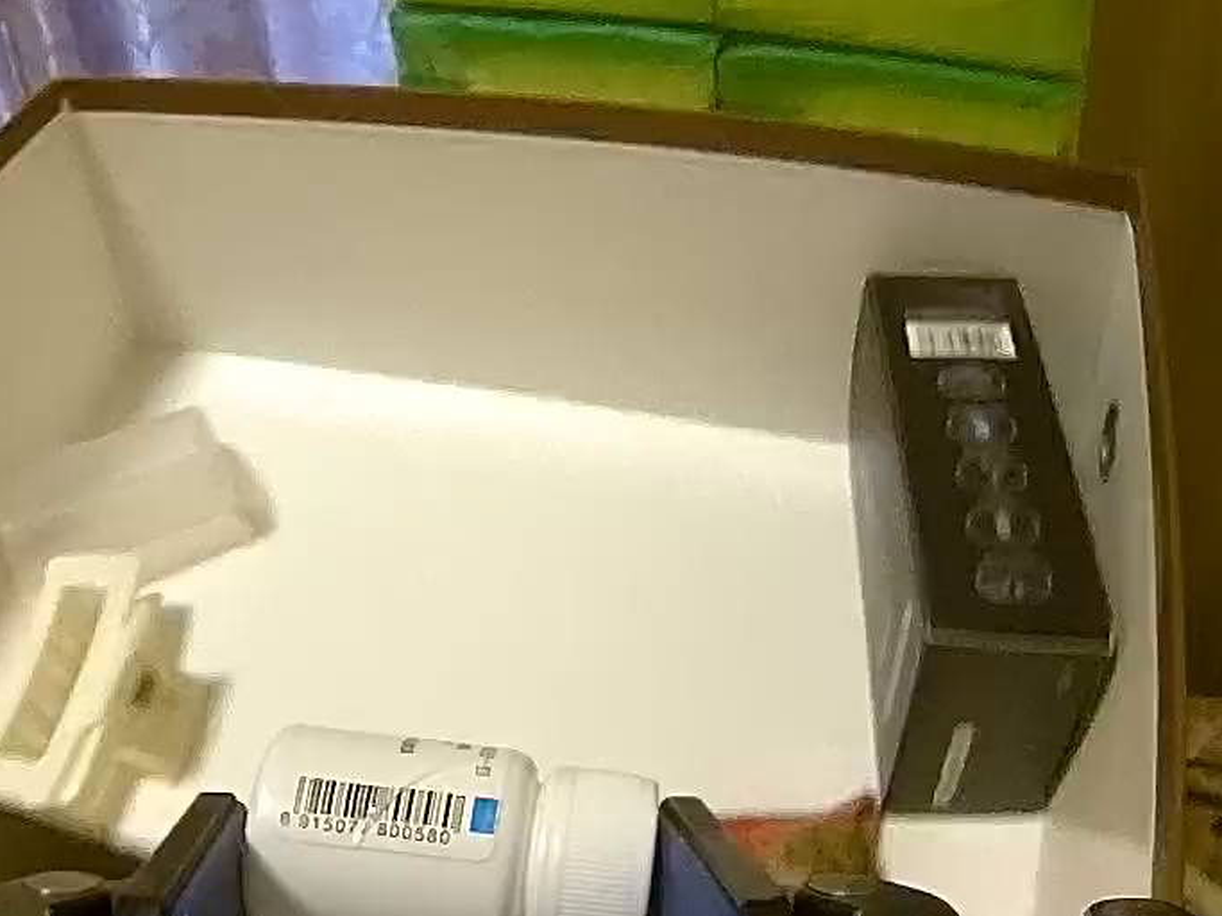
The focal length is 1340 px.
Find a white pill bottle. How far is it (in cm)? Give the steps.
Position in the image: (385, 847)
Edge pixels: (247, 831), (649, 876)
Apparent span = sqrt((649 - 247)^2 + (876 - 831)^2) = 405 px
Actual span ≈ 4.1 cm
Distance from the camera = focal length * actual span / apparent span = 1340 * 4.1 / 405 = 13.6 cm
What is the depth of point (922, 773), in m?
0.308
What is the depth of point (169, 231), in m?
0.448
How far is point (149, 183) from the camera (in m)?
0.433
